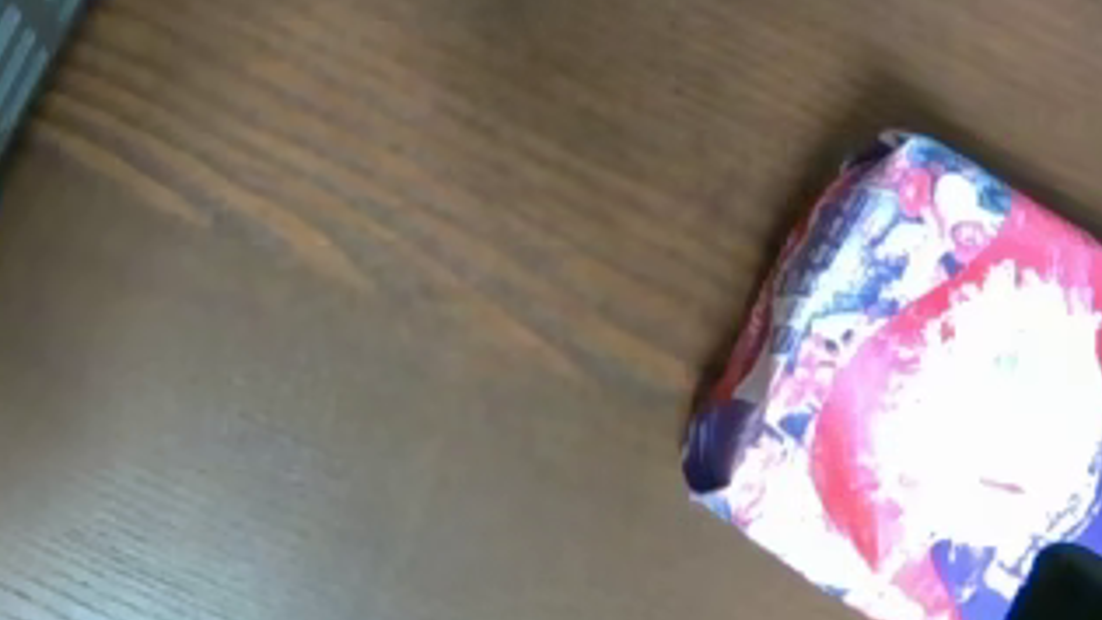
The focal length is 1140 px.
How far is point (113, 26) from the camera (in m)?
0.388
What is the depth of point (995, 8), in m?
0.412
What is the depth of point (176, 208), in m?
0.379
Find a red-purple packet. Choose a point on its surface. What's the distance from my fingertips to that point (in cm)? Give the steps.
Where the fingertips would meet: pixel (447, 608), depth ≈ 9.5 cm
Red-purple packet: pixel (946, 411), depth ≈ 32.2 cm
Forward = object depth − fingertip depth = 32.2 − 9.5 = 22.7 cm
Right of the fingertips ≈ 13.9 cm
Down from the fingertips ≈ 2.5 cm
Total distance = √(forward² + right² + down²) = √(22.7² + 13.9² + 2.5²) = 26.7 cm
